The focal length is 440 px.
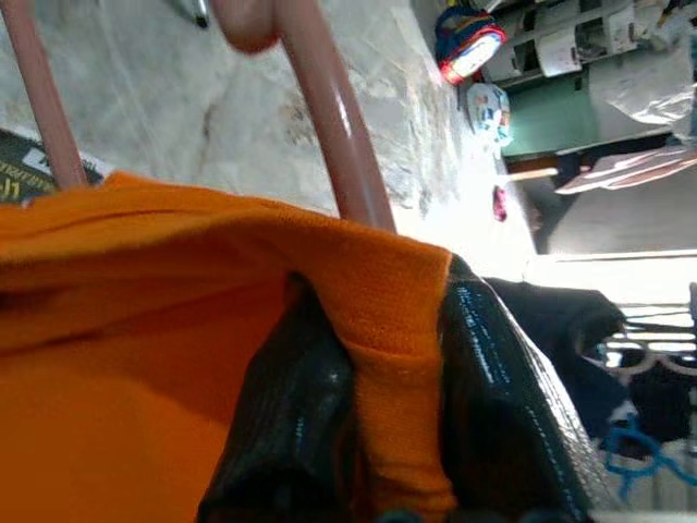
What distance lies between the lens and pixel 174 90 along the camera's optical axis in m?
0.902

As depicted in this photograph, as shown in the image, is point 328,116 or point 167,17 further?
point 167,17

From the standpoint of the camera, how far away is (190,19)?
3.077ft

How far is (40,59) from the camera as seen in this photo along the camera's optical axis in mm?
110

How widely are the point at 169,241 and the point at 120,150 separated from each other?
85.2 cm

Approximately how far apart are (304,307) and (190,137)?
3.124ft

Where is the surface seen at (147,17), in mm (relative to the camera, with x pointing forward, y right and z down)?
(865, -396, -473)

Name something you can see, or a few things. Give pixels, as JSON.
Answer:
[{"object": "orange cloth", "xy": [164, 361]}]

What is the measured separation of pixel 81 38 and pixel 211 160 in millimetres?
310

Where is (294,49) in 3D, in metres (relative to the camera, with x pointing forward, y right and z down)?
(0.078, -0.009, -0.037)

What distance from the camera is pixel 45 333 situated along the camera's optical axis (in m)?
0.115

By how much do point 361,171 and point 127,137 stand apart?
88.8cm

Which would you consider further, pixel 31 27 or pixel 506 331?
pixel 31 27

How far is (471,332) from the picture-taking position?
0.060 metres

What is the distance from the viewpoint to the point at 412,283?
0.197 feet

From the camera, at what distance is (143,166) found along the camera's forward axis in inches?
33.22

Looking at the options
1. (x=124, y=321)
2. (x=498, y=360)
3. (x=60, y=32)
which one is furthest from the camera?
(x=60, y=32)

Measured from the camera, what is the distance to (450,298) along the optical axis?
65 mm
